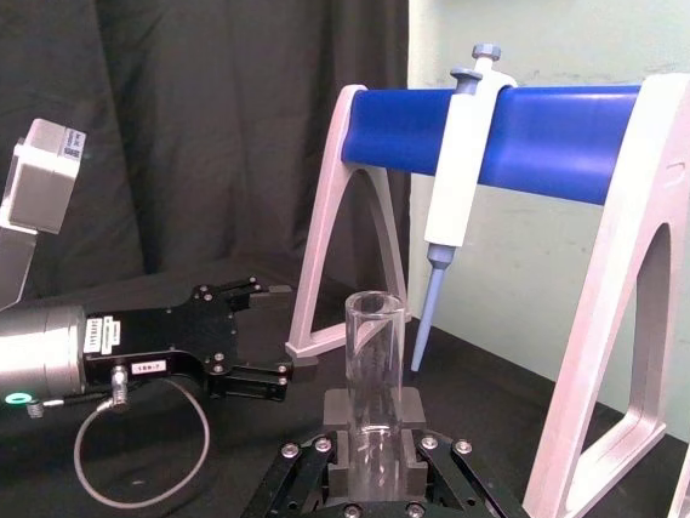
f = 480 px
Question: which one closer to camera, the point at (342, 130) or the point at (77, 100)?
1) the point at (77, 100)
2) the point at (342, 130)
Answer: 2

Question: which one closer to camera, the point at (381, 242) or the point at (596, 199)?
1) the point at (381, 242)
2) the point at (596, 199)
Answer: 2

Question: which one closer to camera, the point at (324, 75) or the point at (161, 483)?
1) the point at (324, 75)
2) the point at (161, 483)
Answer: 2

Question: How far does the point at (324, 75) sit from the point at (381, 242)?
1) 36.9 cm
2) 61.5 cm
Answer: 1

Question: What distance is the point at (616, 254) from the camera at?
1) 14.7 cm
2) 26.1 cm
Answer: 2

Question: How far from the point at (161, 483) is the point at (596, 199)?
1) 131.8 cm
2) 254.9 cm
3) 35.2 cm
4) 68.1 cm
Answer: 3

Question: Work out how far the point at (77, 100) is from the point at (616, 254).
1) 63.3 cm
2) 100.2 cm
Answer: 1

